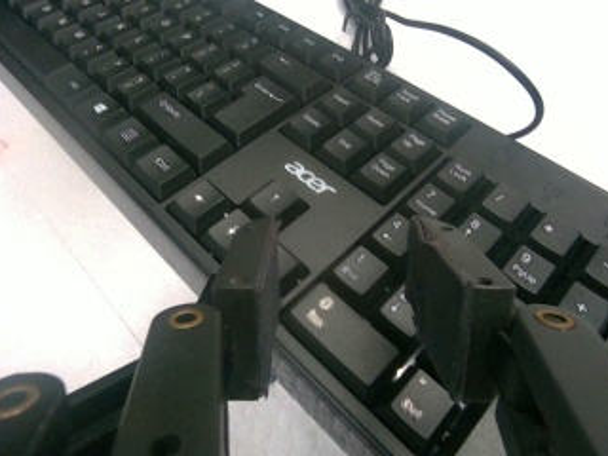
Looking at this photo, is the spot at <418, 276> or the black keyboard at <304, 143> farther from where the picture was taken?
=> The black keyboard at <304, 143>.
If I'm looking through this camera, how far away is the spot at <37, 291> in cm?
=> 14.9 centimeters.
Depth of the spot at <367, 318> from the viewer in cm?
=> 12.8 centimeters.
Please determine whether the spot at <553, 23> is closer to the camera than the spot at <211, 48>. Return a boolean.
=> False
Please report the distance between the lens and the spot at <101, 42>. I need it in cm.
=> 20.9 centimeters.
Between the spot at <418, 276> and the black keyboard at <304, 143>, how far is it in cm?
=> 9.1 centimeters.
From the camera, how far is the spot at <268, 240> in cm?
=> 9.1 centimeters.
